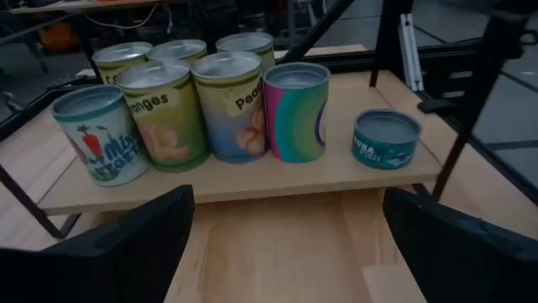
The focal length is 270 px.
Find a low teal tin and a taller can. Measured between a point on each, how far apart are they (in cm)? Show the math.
Low teal tin: at (387, 130), depth ~ 27.9 cm
Taller can: at (227, 71), depth ~ 24.9 cm
Difference across the image ~ 16.8 cm
Depth difference = 27.9 - 24.9 = 3.0 cm
Total distance = sqrt(difference across the image**2 + depth difference**2) = sqrt(16.8**2 + 3.0**2) = 17.1 cm
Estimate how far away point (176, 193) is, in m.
0.10
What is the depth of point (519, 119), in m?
1.66
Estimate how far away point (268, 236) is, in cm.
27.3
